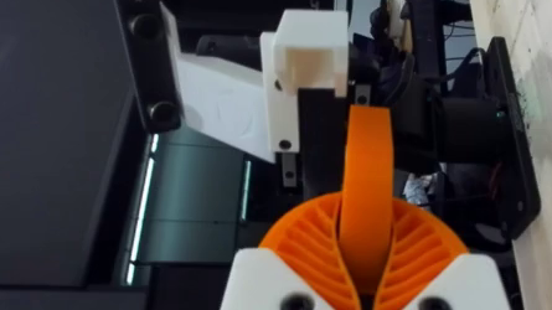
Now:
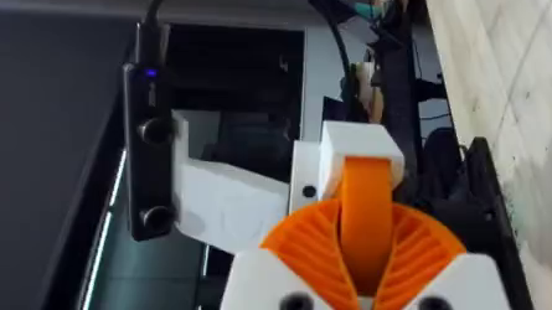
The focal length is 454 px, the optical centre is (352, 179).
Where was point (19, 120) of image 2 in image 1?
[60, 65]
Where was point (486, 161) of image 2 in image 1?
[503, 60]
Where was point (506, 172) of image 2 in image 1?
[522, 68]
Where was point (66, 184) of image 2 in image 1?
[107, 126]
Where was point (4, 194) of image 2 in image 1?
[51, 136]
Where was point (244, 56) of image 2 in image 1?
out of view
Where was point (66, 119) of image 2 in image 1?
[103, 63]
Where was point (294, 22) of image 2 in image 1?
out of view
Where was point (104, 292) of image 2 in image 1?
[150, 230]
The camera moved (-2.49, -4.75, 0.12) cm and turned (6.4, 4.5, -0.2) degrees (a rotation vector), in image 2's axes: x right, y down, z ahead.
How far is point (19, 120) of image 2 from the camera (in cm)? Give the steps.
Same point in image 1: (60, 65)
Lens distortion: small
Without the rotation = (60, 65) rotated by (-6.4, -4.5, 0.2) degrees = (15, 112)
Shift in y = 112 - 120 = -8 px, too small to triangulate
Estimated depth ≈ 270.8 cm
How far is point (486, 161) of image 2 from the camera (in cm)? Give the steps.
Same point in image 1: (503, 60)
Lens distortion: small
Without the rotation = (503, 60) rotated by (-6.4, -4.5, 0.2) degrees = (462, 115)
Shift in y = 115 - 161 = -46 px
Pixels from centre = 115 - 179 = -64 px
Depth = (focal length × move down - pixels from centre × move ahead) / shift = (454 × (-4.75) - (-64) × 0.12) / (-46) = (-2156.5 - (-7.68)) / (-46) = -2148.82 / (-46) = 46.7 cm
